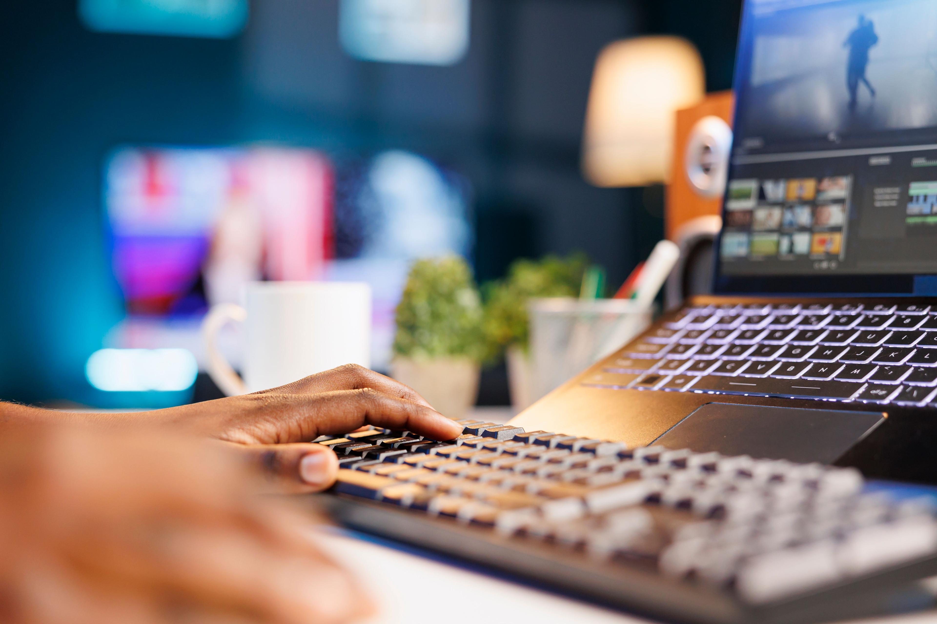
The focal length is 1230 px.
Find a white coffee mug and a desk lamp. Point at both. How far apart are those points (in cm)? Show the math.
White coffee mug: pixel (291, 332), depth ≈ 85.1 cm
Desk lamp: pixel (637, 109), depth ≈ 182.0 cm
Difference in the image plane ≈ 48.7 cm
Depth difference = 182.0 − 85.1 = 96.9 cm
Total distance = √(difference in the image plane² + depth difference²) = √(48.7² + 96.9²) = 108.4 cm
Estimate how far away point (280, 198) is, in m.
2.499
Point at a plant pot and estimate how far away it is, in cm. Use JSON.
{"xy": [440, 382], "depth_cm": 95.2}
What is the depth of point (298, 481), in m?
0.591
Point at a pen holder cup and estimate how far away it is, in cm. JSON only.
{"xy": [578, 336], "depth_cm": 89.9}
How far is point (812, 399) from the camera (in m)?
0.656
